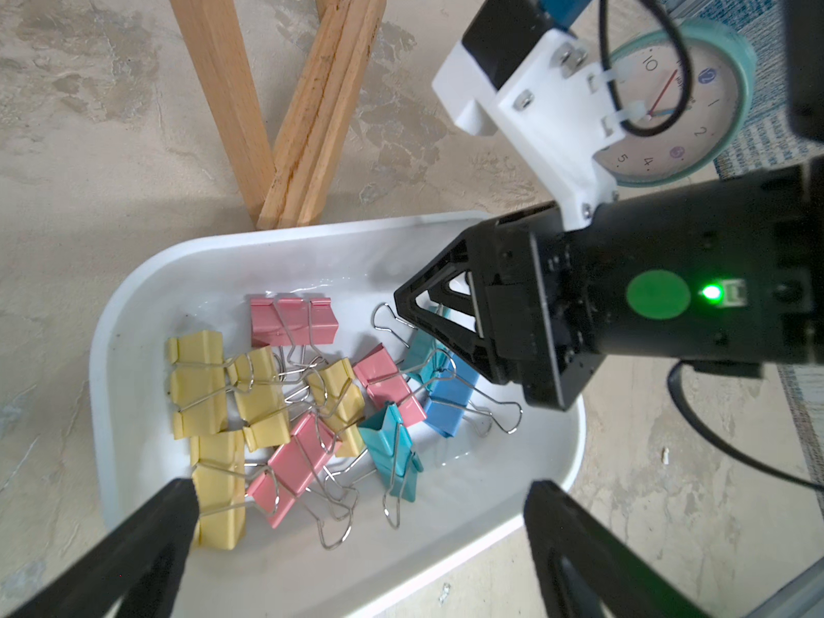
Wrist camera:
gripper approach offset of the storage box at <502, 482> ... 3.1 inches
the storage box at <502, 482> sideways distance from gripper ... Right: 3.3 inches
the binder clips at <294, 465> offset left or right of the gripper ... Left: 1.5 inches
lateral move to align with the blue clip at <448, 407> ... Right: 2.2 inches
jaw tips to the binder clips at <294, 465> forward along the gripper's axis ... 2.7 inches
remaining end effector advance to the blue clip at <448, 407> ... 4.5 inches
